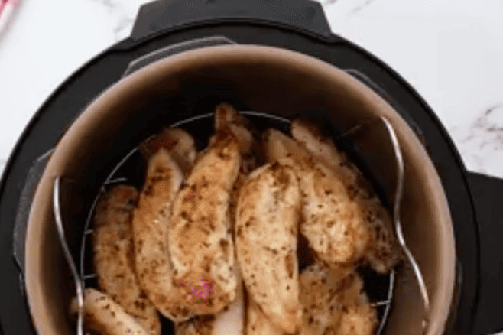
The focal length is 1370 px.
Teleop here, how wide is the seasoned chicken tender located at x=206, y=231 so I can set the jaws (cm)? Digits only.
3.4
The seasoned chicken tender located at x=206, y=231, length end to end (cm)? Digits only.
10.3
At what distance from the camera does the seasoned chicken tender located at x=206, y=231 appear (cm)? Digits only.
76.1
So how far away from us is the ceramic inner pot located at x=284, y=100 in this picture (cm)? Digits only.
80.8
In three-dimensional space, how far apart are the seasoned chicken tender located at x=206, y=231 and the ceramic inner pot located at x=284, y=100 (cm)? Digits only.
10.2
